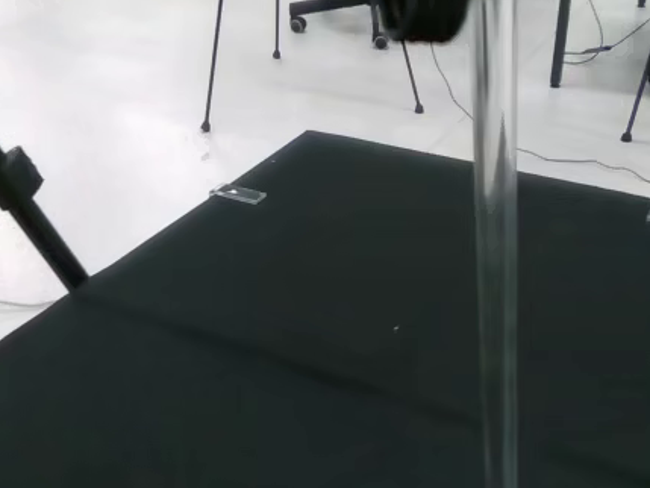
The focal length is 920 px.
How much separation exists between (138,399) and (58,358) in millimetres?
74

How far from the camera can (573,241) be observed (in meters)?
0.72

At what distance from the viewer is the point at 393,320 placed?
0.64 meters

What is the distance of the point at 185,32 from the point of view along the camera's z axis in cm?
362.7

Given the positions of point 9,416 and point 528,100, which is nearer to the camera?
point 9,416

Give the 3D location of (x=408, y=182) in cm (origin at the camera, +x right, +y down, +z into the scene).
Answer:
(7.4, -5.4, 81.7)

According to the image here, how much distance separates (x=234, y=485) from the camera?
50.4 centimetres

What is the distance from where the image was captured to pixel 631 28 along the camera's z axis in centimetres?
353.6

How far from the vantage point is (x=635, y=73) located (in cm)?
314.2

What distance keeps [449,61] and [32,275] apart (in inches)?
68.81

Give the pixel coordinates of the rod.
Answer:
(496, 323)

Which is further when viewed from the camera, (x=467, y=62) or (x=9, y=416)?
(x=467, y=62)

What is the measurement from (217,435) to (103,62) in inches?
118.55

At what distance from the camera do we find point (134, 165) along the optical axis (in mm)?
2656

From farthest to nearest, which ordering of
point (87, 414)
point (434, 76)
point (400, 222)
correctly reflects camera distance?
point (434, 76) > point (400, 222) > point (87, 414)

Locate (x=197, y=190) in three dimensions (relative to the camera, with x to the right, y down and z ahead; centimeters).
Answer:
(-34.2, -14.5, 251.3)

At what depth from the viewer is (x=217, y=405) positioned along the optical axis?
1.845ft

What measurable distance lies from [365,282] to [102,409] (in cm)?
21.3
